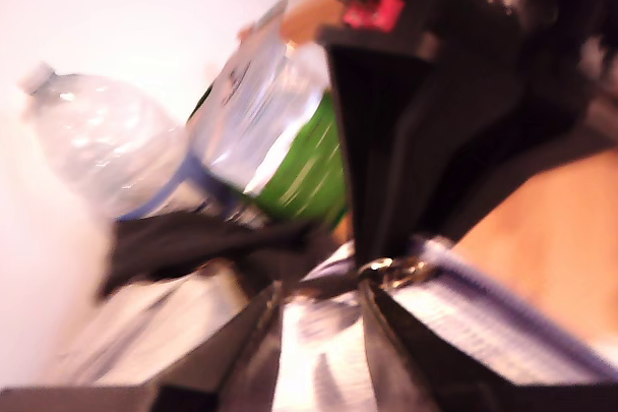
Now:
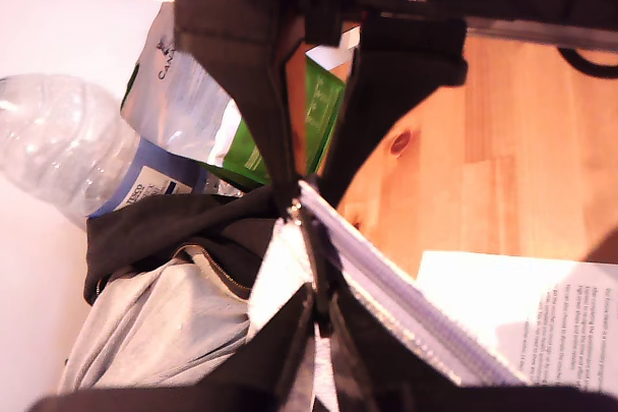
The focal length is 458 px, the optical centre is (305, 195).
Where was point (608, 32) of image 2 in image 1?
moved
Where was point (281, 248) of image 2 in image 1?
moved
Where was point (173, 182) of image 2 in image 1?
[205, 202]
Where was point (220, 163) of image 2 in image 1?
[256, 193]
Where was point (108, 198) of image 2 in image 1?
[140, 205]
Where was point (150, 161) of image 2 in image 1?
[190, 178]
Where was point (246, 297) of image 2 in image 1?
hidden
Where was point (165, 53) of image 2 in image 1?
[232, 82]
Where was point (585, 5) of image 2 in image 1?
moved
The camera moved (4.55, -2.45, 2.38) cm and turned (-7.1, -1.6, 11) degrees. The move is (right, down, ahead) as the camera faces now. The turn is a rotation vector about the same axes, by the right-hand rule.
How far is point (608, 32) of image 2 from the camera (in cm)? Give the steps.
In image 1: it moved, so can't triangulate
Depth by eye ≈ 12.8 cm
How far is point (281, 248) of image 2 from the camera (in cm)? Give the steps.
In image 1: it moved, so can't triangulate
Depth by eye ≈ 15.9 cm
